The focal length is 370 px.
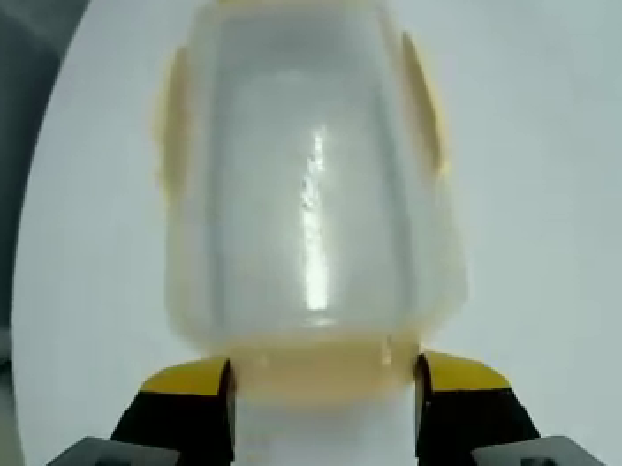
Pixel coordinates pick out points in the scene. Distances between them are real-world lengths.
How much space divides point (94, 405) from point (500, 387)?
0.210 meters

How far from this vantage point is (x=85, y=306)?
0.195 metres

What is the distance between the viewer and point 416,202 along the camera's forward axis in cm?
19.8

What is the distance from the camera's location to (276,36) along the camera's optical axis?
22.8cm

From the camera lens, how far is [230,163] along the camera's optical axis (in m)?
0.205

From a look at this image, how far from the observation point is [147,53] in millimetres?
244

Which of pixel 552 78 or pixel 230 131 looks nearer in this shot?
pixel 230 131

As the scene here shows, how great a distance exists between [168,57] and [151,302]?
0.176 meters

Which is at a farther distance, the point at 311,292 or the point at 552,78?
the point at 552,78

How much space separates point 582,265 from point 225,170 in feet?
0.763

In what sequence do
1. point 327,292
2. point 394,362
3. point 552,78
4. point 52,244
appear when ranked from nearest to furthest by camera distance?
point 394,362 → point 327,292 → point 52,244 → point 552,78

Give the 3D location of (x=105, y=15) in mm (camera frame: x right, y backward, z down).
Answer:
(-189, -258, -189)

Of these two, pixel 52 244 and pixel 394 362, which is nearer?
pixel 394 362

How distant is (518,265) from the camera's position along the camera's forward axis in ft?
0.658

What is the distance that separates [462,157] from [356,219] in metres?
0.089

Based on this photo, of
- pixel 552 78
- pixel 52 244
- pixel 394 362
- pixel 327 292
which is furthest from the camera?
pixel 552 78

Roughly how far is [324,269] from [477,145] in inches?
5.21

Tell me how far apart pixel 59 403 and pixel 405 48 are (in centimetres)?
33.1

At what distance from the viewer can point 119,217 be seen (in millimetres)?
210

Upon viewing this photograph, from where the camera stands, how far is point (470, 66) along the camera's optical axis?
24.0 centimetres

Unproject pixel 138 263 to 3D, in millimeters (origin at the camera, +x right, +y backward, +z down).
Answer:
(-100, -202, 20)

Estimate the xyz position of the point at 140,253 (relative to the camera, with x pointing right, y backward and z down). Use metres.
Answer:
(-0.099, -0.204, 0.014)

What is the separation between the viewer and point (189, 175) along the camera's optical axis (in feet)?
0.681
